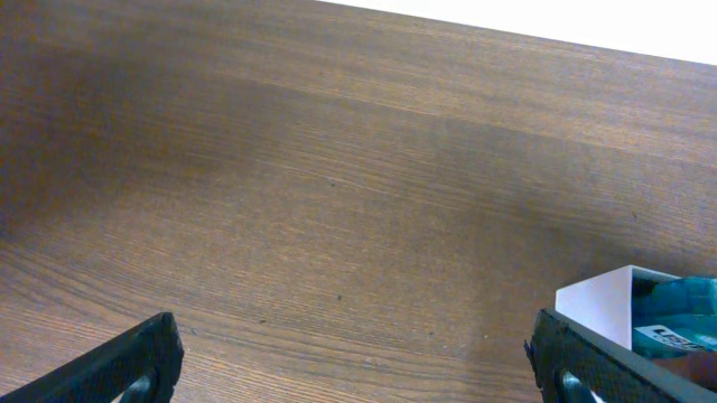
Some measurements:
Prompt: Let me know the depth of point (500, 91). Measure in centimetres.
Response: About 41 centimetres

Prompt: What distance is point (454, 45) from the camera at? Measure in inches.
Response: About 17 inches

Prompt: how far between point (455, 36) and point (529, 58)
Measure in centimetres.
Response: About 9 centimetres

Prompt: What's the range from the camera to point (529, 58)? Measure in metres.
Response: About 0.44 metres

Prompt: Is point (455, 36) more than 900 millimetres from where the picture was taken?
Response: No

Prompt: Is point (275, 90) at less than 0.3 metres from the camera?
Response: No

